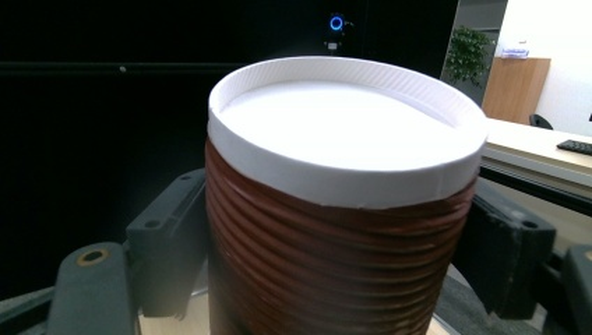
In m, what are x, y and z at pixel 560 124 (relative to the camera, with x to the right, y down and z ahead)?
(2.901, -0.460, 3.295)

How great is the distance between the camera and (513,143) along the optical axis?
1337 millimetres

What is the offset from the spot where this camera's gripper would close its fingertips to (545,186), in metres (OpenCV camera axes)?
(0.725, 0.051, 0.772)

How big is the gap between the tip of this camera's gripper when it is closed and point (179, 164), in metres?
1.244

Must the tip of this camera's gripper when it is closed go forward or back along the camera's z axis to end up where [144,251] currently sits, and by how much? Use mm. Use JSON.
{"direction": "back", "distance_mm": 46}

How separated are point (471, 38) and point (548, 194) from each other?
12.503 ft

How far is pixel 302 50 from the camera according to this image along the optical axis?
1.382m

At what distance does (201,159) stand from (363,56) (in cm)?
86.5

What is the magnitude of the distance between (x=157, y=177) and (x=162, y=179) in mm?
22

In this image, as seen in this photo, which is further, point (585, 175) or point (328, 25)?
point (328, 25)

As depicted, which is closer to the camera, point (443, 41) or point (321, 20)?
point (443, 41)

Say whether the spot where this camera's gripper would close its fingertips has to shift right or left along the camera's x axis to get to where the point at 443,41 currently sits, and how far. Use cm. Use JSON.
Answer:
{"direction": "right", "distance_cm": 54.0}

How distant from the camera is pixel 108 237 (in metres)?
1.214

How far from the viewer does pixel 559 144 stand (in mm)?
1286

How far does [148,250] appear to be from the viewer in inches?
2.61

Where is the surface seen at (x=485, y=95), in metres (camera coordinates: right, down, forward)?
(2.406, -0.905, 3.824)

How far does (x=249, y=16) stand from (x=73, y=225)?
1055mm

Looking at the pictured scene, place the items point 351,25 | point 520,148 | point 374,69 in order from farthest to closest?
point 351,25 → point 520,148 → point 374,69

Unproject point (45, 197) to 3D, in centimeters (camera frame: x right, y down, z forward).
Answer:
(-88.1, 10.8, 106.0)

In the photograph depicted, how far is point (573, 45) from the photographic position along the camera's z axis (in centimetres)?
323.6

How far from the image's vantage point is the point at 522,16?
3.669 m

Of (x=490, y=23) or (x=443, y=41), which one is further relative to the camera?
(x=490, y=23)

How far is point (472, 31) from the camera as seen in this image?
395.8 cm

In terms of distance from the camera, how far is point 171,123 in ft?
3.885

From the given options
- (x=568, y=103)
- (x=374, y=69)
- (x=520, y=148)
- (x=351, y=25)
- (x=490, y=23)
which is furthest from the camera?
(x=490, y=23)

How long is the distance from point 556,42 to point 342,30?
11.091 ft

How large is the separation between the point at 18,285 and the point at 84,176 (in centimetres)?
48.4
